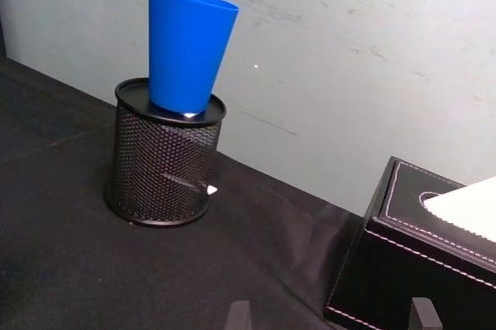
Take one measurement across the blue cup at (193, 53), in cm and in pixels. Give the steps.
Actual size ~ 5.0 cm
Edge pixels: (150, 41), (221, 62)
Size in pixels = sqrt((221 - 150)**2 + (62 - 41)**2) = 74 px
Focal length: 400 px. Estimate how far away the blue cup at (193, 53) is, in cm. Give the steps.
Depth = focal length * actual size / size in pixels = 400 * 5.0 / 74 = 27.0 cm
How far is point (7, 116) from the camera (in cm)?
39.4
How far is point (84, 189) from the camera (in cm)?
33.3
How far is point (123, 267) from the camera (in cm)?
27.6
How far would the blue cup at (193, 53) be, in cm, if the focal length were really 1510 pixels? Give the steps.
Depth = focal length * actual size / size in pixels = 1510 * 5.0 / 74 = 102.0 cm
